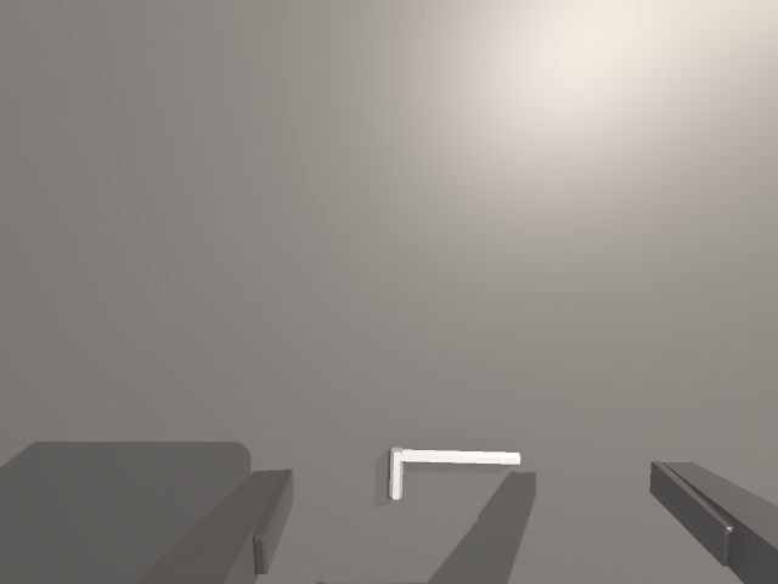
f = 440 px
Q1. How far does the hand need to go straight ahead to be even with the hex key at pixel column 441, row 456?
A1. About 45mm.

Q2. To line the hand up with the point at column 596, row 252, how far left or right, and how far up or down?
A2. Right by 51mm and up by 54mm.

Q3. How much should the claw move across and up or down to aim at the point at column 342, row 483?
A3. Left by 38mm and down by 30mm.

Q4. Is the tool tip left of the point at column 659, row 110? Answer yes or no.
A4. Yes.

Q5. In the hand cam, gripper up or down to aim squarely at the point at column 659, row 110?
A5. Up.

Q6. What advance is still needed to bring the fingertips level with the point at column 342, row 483?
A6. About 48mm.

Q7. Looking down the gripper's axis, how far ahead of the tips is the point at column 596, row 252?
A7. About 52mm.

